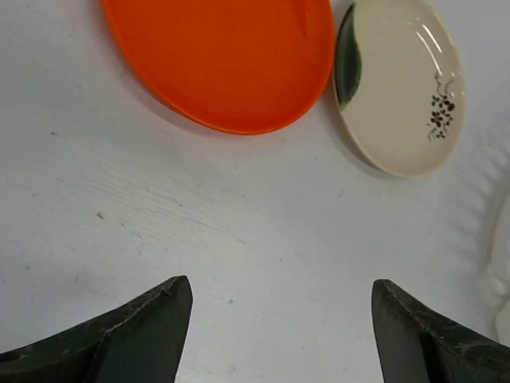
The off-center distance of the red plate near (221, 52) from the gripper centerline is 4 centimeters left.
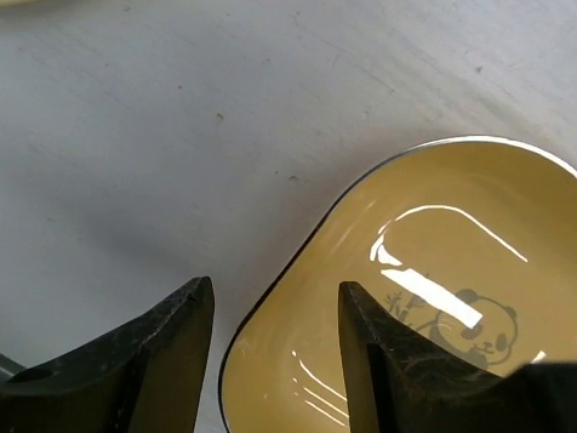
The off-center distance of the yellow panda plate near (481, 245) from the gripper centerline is 8 centimeters right.
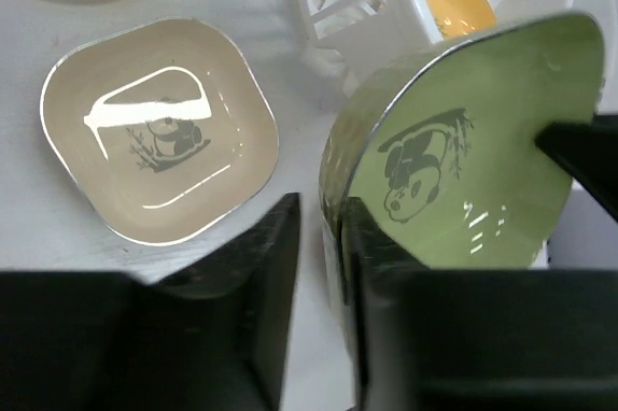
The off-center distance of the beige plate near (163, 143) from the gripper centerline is 13 centimeters left.
